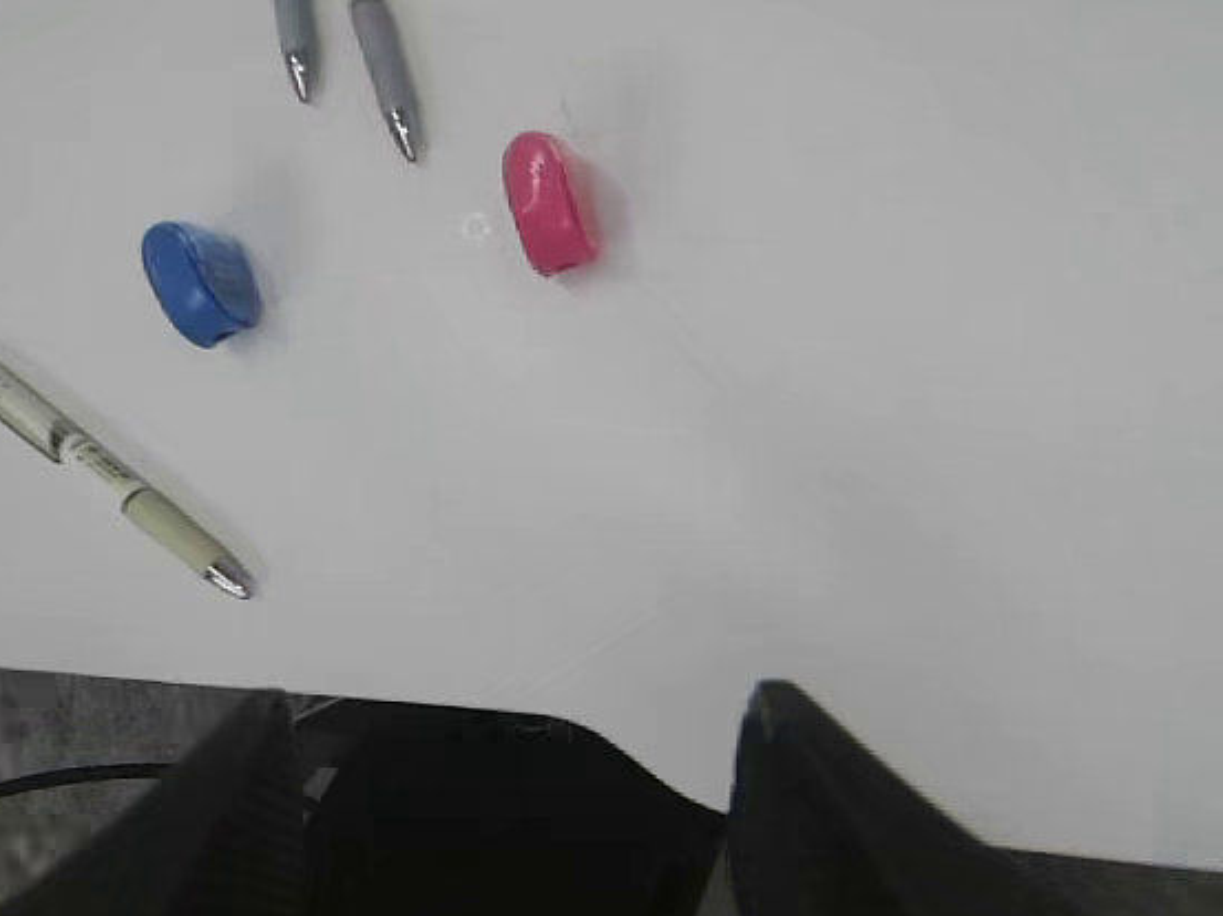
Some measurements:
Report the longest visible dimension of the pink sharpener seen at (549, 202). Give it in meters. about 0.041 meters
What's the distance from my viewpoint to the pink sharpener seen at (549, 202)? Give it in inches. about 12.1 inches
